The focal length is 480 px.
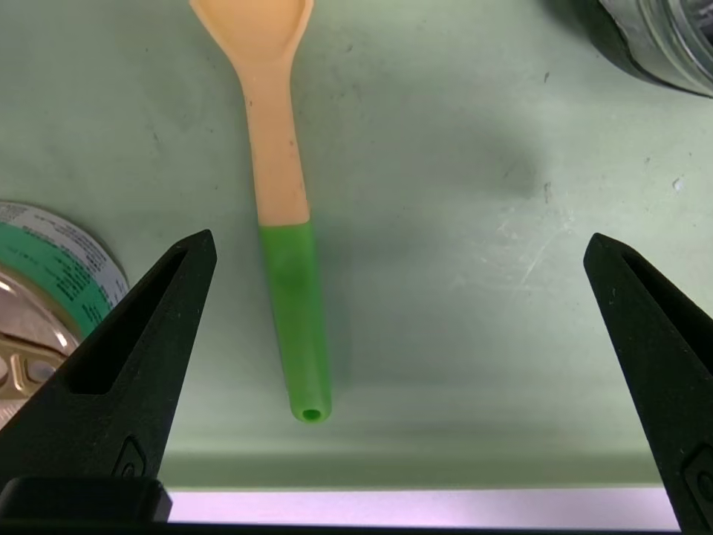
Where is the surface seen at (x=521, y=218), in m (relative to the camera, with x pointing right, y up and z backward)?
(0.049, 0.015, -0.144)

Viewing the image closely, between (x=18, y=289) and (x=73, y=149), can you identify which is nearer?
(x=18, y=289)

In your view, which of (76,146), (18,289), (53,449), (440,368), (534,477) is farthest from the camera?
(534,477)

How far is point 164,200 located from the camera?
0.137m

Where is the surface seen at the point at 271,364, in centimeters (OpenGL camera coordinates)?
(-2.9, -3.3, -16.5)

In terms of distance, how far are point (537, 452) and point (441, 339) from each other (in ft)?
0.234

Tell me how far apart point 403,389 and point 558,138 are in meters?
0.097

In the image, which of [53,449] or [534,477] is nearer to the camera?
[53,449]

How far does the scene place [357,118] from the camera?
0.424 ft

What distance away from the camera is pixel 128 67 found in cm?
12.1

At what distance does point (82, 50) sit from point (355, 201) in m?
0.079

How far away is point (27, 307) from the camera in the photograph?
11.2 cm

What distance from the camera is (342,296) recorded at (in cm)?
15.4

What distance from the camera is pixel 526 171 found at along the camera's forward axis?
5.43 inches

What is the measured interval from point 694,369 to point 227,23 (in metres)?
0.113

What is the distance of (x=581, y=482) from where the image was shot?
190 mm

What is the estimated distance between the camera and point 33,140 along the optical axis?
12.9cm

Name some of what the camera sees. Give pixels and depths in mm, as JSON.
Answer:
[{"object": "pasta spoon", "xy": [282, 186], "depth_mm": 122}]
